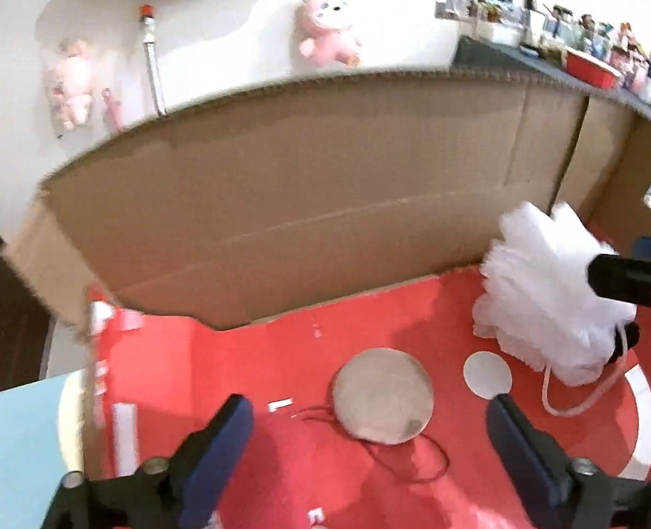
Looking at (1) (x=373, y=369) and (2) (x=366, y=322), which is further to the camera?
(2) (x=366, y=322)

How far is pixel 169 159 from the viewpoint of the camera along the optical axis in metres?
0.14

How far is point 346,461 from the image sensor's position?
15.1cm

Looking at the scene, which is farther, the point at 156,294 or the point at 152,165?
the point at 156,294

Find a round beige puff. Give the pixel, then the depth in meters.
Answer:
(383,394), 0.162 meters

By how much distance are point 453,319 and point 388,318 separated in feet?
0.14

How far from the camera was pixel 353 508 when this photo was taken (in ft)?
0.44

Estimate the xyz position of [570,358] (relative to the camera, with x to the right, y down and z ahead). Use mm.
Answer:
(136, 49, 143)

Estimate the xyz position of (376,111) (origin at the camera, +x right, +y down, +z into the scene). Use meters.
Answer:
(0.022, -0.073, 0.144)

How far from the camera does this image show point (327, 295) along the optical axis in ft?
0.77

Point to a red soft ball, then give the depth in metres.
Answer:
[287,479], 0.146 metres

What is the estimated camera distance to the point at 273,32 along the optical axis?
0.79 meters

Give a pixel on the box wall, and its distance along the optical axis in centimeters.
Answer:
(287, 192), 16.7 centimeters

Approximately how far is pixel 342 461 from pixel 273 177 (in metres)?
0.15

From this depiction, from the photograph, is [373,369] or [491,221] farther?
[491,221]

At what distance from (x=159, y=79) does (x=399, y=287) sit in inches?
38.32

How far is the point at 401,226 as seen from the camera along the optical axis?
8.01 inches

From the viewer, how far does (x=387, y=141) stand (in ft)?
0.52

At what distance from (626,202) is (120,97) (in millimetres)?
1149

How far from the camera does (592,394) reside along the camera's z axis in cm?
15.0
